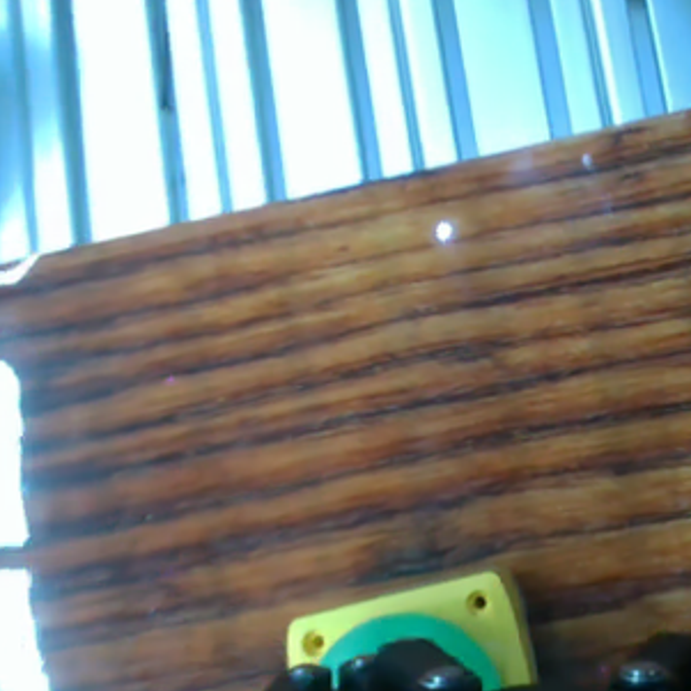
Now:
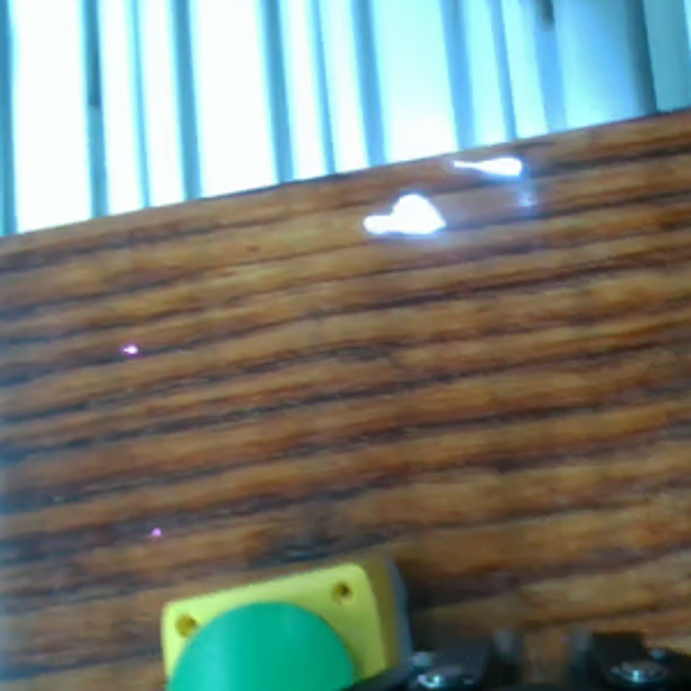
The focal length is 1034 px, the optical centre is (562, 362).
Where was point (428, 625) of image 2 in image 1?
[550, 640]
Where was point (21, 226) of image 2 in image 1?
[96, 235]
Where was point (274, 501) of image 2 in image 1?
[375, 516]
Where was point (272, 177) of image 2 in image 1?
[357, 176]
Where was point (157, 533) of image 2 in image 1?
[257, 550]
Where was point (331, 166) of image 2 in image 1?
[419, 162]
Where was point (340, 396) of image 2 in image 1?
[441, 401]
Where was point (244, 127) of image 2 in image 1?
[327, 125]
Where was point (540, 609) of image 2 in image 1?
[667, 620]
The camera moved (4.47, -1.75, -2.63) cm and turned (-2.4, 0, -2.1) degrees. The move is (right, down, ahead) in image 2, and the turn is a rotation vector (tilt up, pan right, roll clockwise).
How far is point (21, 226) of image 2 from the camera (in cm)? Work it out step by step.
In image 1: (96, 235)
Lens distortion: small
Corrected for the turn = (96, 235) rotated by (2.4, 0, 2.1) degrees = (99, 174)
Parallax in x = 99 - 21 = 78 px
Pixels from centre = 99 - 562 = -463 px
Depth = (focal length * move right - pixels from centre * move ahead) / parallax = (1034 * 4.47 - (-463) * (-2.63)) / 78 = (4621.98 - 1217.69) / 78 = 3404.29 / 78 = 43.6 cm
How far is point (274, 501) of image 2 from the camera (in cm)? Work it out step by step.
In image 1: (375, 516)
Lens distortion: small
Corrected for the turn = (375, 516) rotated by (2.4, 0, 2.1) degrees = (371, 465)
Parallax in x = 371 - 274 = 97 px
Pixels from centre = 371 - 562 = -191 px
Depth = (focal length * move right - pixels from centre * move ahead) / parallax = (1034 * 4.47 - (-191) * (-2.63)) / 97 = (4621.98 - 502.33) / 97 = 4119.65 / 97 = 42.5 cm
